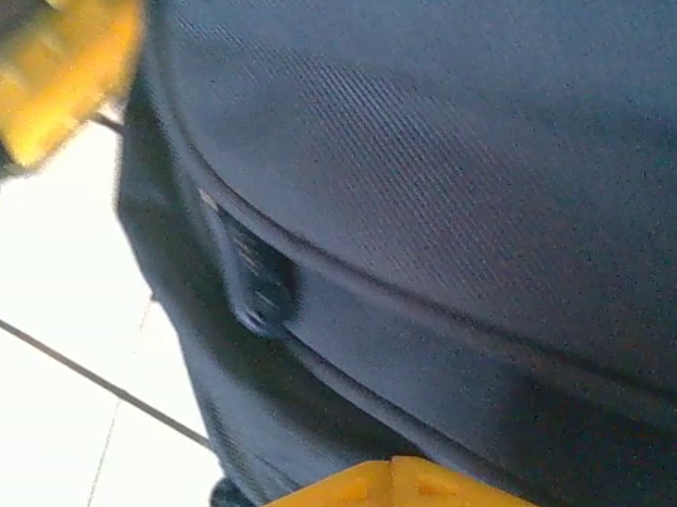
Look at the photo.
Give me the depth of the surface at (180, 214). In millimeters, please. Leave out the unit. -> 144
Can you tell me whether the surface at (98, 156) or the surface at (430, 226) is closer to the camera? -> surface at (430, 226)
Please compute the straight-line distance between the surface at (98, 156) and the surface at (430, 226). In millimeters, please. Leave out the unit. -> 196
From the camera, how far is the surface at (538, 190) in millimeters? Leave out the unit. -> 88
Please tell me the depth of the surface at (457, 305) as seen from the camera. In millimeters, please. Leave out the unit. -> 97
Measure the surface at (457, 305) to the surface at (538, 190), straight line. In millimeters, please. Leave out the unit. -> 23
Quick check: how far is the surface at (180, 214) from the surface at (250, 177) in millimeters? Leave out the unit. -> 35
Looking at this photo, what's the depth of the surface at (250, 177) in millimeters? Leave out the unit. -> 116
